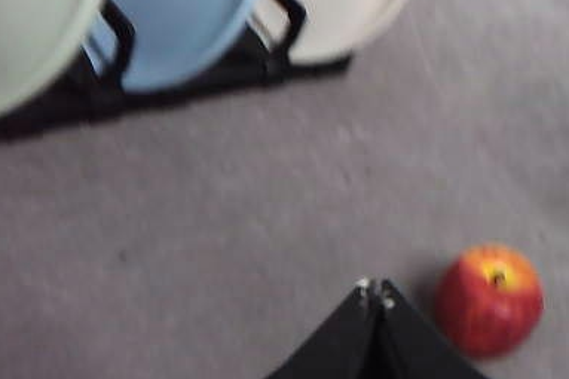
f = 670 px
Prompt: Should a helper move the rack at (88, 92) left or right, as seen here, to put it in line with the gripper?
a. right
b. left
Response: a

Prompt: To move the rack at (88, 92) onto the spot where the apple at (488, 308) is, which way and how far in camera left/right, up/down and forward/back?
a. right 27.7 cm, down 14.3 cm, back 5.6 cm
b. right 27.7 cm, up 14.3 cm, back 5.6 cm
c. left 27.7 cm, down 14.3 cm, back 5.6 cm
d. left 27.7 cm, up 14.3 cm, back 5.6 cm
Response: a

